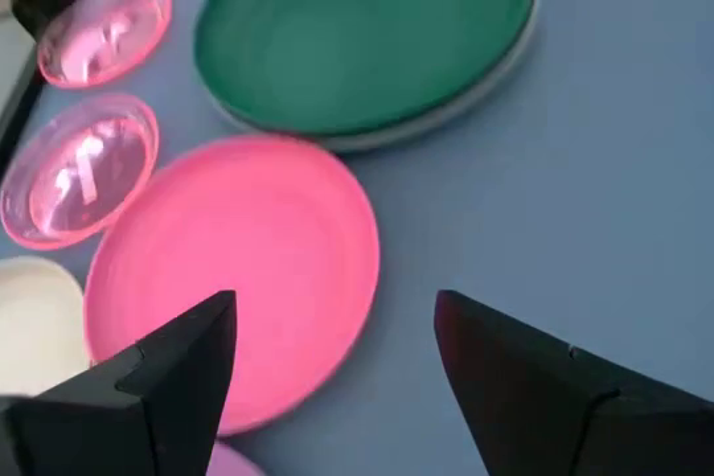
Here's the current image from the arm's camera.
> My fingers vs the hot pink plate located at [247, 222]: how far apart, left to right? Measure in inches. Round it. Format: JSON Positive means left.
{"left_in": 2}
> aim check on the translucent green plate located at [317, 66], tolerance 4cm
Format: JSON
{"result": false}
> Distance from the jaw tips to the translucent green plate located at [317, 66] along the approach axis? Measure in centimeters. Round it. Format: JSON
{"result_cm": 28}
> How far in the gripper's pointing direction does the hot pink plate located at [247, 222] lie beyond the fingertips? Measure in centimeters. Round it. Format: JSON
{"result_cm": 19}
